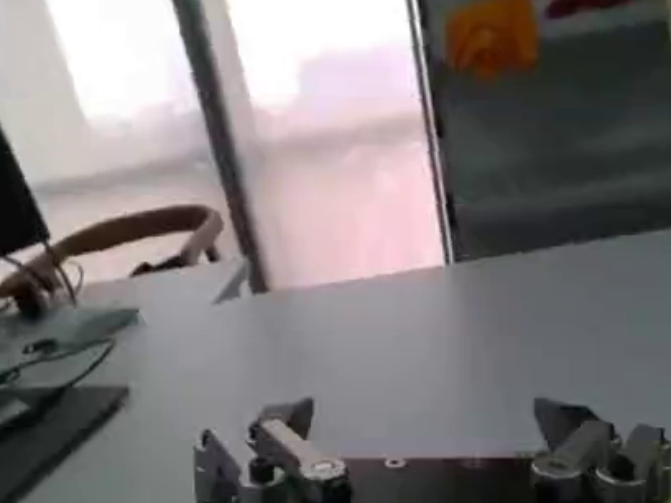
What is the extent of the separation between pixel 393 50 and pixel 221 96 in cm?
57.7

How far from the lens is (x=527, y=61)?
108.9 centimetres

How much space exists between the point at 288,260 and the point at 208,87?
621 millimetres

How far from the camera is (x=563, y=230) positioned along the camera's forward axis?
1521 mm

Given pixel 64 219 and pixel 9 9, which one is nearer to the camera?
pixel 9 9

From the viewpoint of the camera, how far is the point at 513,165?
4.953 feet

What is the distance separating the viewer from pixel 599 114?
144.8cm

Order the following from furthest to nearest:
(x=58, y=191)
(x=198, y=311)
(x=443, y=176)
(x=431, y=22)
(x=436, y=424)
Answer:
(x=58, y=191) → (x=431, y=22) → (x=443, y=176) → (x=198, y=311) → (x=436, y=424)

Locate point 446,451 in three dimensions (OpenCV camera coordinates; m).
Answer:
(0.075, 0.135, 0.356)

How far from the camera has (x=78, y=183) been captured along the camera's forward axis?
200.5 cm

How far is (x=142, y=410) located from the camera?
510 millimetres

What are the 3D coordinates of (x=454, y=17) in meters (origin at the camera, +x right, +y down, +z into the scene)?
(0.244, -0.475, 1.101)

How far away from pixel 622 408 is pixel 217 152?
1674mm

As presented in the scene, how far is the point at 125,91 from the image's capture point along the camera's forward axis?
1.883 metres

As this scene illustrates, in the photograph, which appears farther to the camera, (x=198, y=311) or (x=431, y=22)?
(x=431, y=22)

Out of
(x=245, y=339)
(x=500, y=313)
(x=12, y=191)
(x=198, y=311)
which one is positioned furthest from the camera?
(x=12, y=191)

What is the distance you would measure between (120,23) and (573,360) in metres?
1.830

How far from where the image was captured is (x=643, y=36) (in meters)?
1.378

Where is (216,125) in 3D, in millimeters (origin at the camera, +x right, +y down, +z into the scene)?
(-383, -408, 1841)

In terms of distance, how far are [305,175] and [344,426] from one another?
1.487m

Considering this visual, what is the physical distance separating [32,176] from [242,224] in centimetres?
76.2

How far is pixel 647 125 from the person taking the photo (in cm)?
143.9

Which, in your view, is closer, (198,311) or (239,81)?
(198,311)
